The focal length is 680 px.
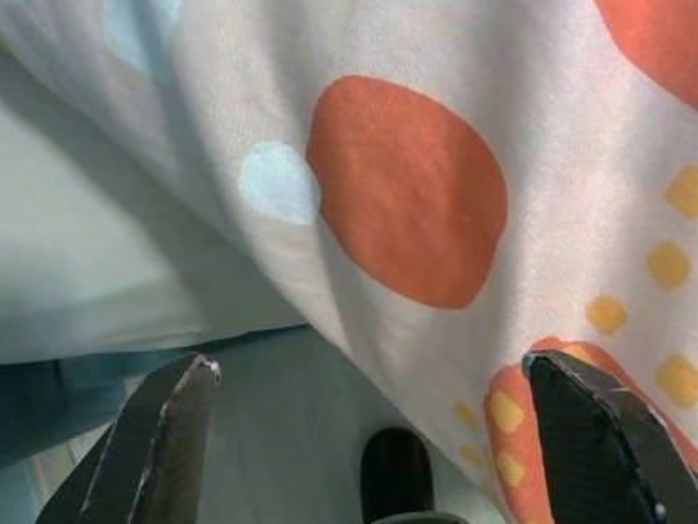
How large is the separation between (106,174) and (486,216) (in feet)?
0.774

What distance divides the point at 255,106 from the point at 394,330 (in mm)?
76

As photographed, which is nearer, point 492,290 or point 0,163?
point 492,290

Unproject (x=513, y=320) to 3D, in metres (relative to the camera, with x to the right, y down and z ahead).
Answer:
(0.039, 0.014, 0.164)

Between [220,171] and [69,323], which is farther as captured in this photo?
[69,323]

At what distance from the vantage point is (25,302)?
1.179 ft

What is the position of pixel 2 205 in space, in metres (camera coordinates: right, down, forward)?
(-0.179, -0.030, 0.350)

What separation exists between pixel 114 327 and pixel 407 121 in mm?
266

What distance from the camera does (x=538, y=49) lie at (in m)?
0.151

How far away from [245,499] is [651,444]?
707 mm

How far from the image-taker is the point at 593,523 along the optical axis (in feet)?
0.287

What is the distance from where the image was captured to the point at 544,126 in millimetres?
151

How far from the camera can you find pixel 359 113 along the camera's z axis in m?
0.177

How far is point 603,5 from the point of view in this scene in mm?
144

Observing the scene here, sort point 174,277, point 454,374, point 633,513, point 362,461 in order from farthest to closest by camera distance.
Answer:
1. point 362,461
2. point 174,277
3. point 454,374
4. point 633,513

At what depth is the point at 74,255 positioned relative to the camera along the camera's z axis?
35.0 cm

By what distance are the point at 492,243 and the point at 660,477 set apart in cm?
9.2

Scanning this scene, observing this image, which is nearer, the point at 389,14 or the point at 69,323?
the point at 389,14

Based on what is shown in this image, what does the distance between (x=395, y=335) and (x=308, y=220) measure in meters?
0.043

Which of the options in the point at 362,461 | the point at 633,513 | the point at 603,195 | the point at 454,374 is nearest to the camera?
the point at 633,513

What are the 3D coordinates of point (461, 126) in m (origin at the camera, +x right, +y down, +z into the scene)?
(0.026, -0.032, 0.164)

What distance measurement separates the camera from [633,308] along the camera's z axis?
15.3cm

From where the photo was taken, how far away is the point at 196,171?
22.6 cm
